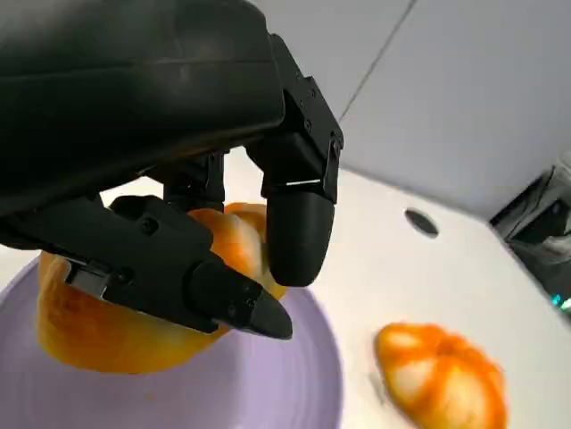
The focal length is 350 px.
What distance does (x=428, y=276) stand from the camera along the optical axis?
360mm

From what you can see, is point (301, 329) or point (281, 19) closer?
point (301, 329)

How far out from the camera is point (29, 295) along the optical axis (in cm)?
18.4

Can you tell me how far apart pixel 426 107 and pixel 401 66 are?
62 millimetres

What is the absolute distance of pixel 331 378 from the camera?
0.21 m

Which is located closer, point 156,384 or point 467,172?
point 156,384

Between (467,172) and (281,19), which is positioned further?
(467,172)

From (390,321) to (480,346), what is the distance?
95 millimetres

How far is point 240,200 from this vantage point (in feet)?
1.10

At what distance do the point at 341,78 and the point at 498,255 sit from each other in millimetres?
303

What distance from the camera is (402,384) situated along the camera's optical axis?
0.745 feet

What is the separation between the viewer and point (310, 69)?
384mm

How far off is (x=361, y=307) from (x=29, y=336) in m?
0.23

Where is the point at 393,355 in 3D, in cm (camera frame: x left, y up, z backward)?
(-7.1, -9.7, -24.2)

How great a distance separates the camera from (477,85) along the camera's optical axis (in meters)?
0.40

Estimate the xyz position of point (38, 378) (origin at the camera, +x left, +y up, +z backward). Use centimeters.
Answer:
(12.0, -7.8, -16.6)

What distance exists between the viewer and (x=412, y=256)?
376mm
